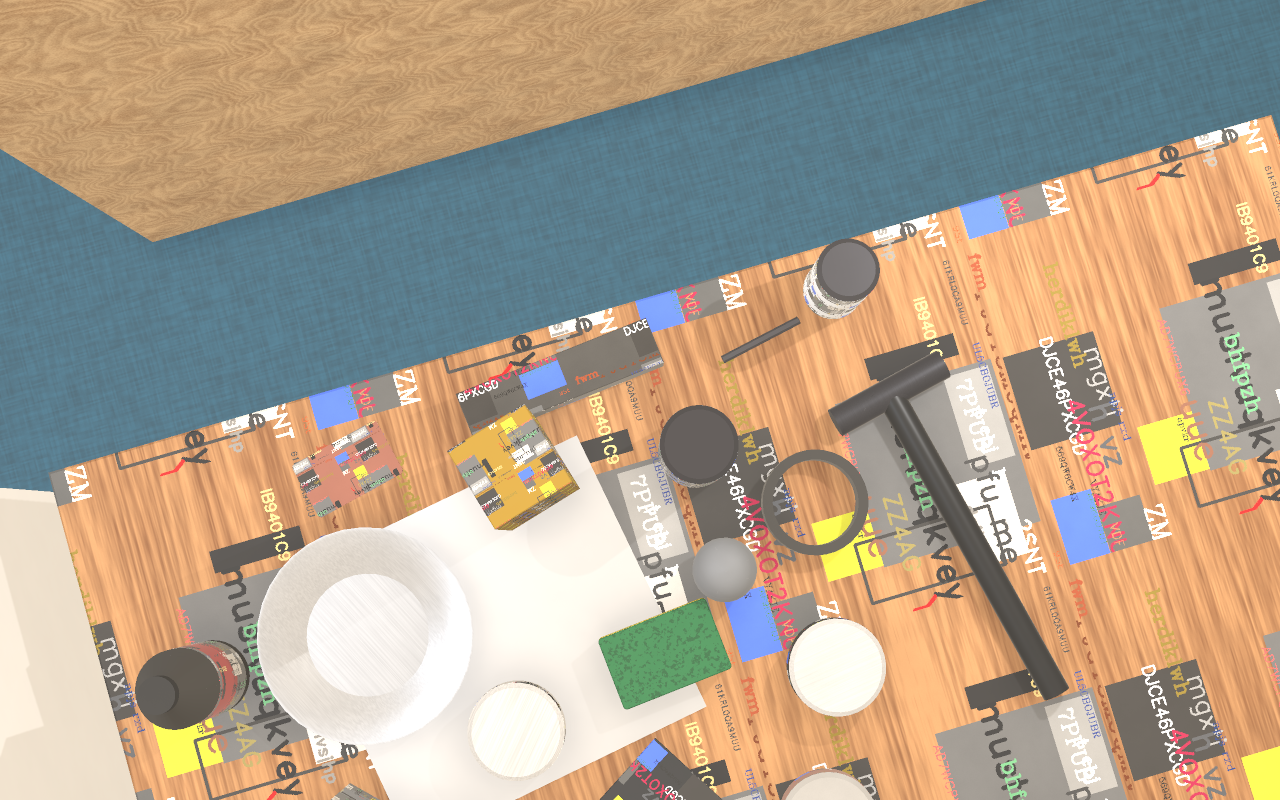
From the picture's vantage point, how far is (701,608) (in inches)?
64.39

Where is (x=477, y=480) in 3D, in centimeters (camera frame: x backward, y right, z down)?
(-146.5, -12.8, 6.3)

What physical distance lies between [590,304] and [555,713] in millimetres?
916

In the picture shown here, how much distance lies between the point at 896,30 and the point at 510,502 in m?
1.241

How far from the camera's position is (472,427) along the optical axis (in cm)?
163.8

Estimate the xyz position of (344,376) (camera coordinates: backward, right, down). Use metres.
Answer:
(-2.438, -0.386, -0.031)

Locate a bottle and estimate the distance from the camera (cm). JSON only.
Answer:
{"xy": [191, 684], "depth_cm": 149.8}

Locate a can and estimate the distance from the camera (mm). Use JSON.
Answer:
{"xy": [841, 278], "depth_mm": 1552}

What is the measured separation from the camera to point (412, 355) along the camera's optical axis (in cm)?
244.0

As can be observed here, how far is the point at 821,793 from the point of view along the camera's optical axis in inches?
63.71

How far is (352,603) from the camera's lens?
5.439 ft

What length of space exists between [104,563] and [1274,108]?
1.630 m

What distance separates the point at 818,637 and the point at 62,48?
2.749ft

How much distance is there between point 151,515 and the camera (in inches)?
65.75

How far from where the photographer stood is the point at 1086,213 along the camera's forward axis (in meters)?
1.692

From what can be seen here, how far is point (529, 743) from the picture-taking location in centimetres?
161.8

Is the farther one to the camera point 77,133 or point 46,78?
point 77,133

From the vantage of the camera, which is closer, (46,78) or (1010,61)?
(46,78)
